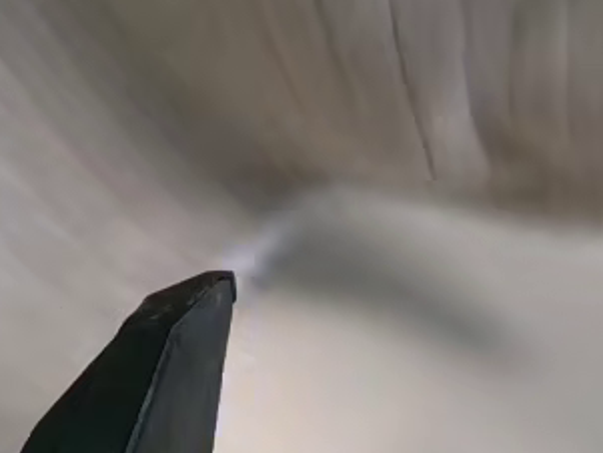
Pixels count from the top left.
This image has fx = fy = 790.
the surface at <447, 229> vs the surface at <433, 419> depth delta ... 78 mm
closest between the surface at <525, 233> and the surface at <361, 269> ... the surface at <361, 269>
closest between the surface at <571, 289> and the surface at <317, 409> ... the surface at <317, 409>
the surface at <433, 427> depth estimate ... 206 mm
measured distance the surface at <447, 229> to the surface at <571, 289> ... 50 mm
the surface at <525, 233> to the surface at <433, 419> dist ... 116 mm
